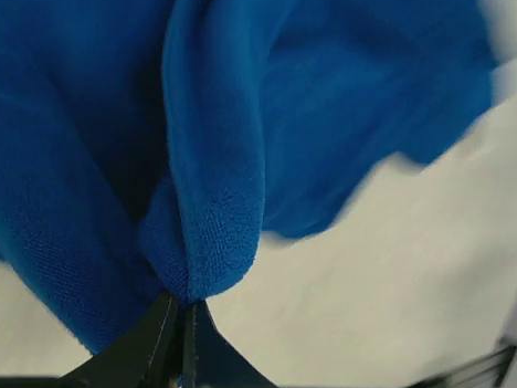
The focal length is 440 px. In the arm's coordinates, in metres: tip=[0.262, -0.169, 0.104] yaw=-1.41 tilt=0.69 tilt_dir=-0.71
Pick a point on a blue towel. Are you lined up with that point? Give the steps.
Blue towel: at (122, 132)
Spot straight below the gripper: (94, 220)
Error right in the picture ≈ 0.015 m
Error up in the picture ≈ 0.043 m
Picture right, in the arm's axes = (cos(yaw), sin(yaw)) = (cos(-1.41), sin(-1.41)) = (0.160, -0.987)
Picture up, in the arm's axes = (-sin(yaw), cos(yaw)) = (0.987, 0.160)
Move = error right × picture right + error up × picture up = 0.015 × (0.160, -0.987) + 0.043 × (0.987, 0.160) = (0.045, -0.008) m
Goal = tip + move = (0.262, -0.169) + (0.045, -0.008) = (0.307, -0.177) m
Length of the move = √(0.045² + (-0.008)²) = 0.046 m
Lined up (within 0.02 m)? 0.046 ≥ 0.02, so no
